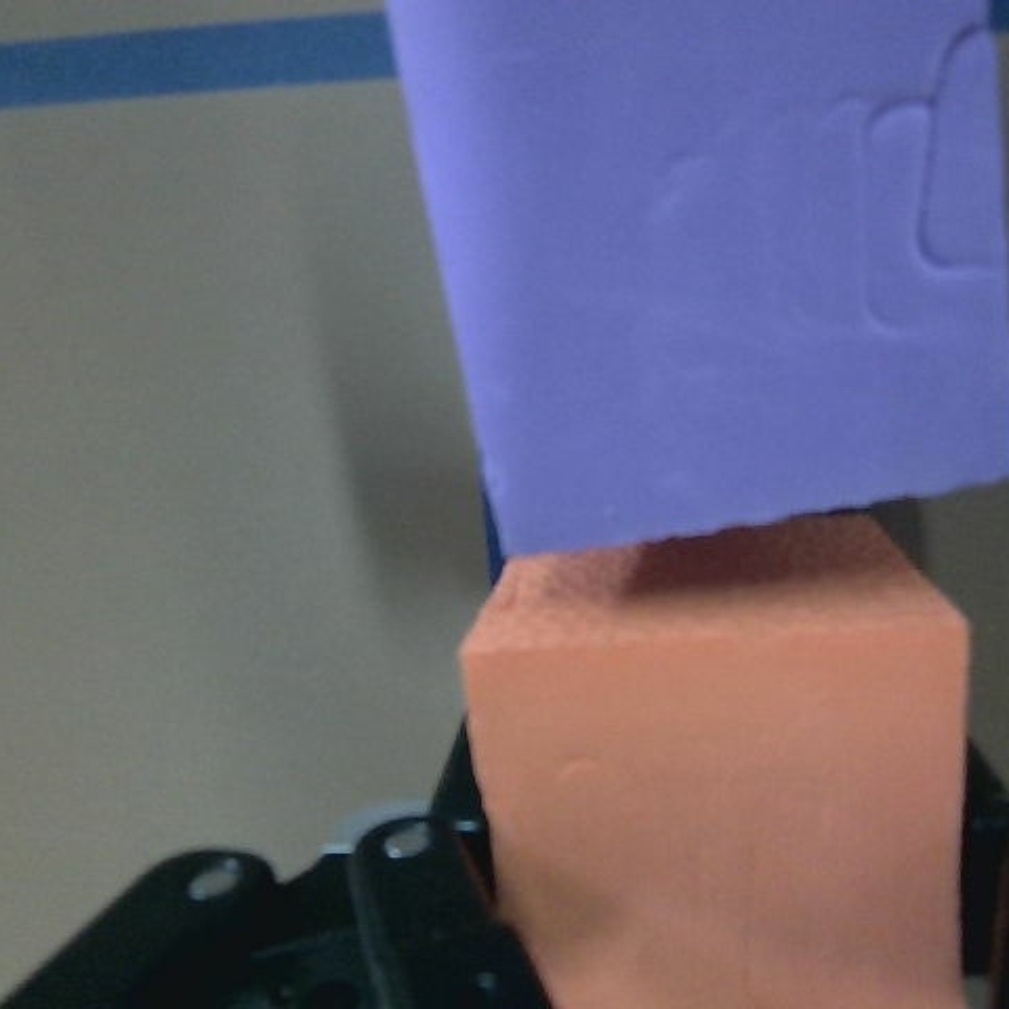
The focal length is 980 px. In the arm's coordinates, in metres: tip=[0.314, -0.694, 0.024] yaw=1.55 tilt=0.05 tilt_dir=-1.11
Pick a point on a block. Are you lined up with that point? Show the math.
Block: pixel (719, 719)
Going straight down, the gripper lands at: (708, 739)
Gap right in the image ≈ 0.002 m
Gap up in the image ≈ 0.024 m
Image right, in the arm's axes = (cos(yaw), sin(yaw)) = (cos(1.55), sin(1.55)) = (0.021, 1.000)
Image up, in the arm's axes = (-sin(yaw), cos(yaw)) = (-1.000, 0.021)
Move = gap right × image right + gap up × image up = 0.002 × (0.021, 1.000) + 0.024 × (-1.000, 0.021) = (-0.024, 0.003) m
Goal = tip + move = (0.314, -0.694) + (-0.024, 0.003) = (0.290, -0.691) m
Length of the move = √((-0.024)² + 0.003²) = 0.024 m
Lined up (within 0.02 m)? 0.024 ≥ 0.02, so no
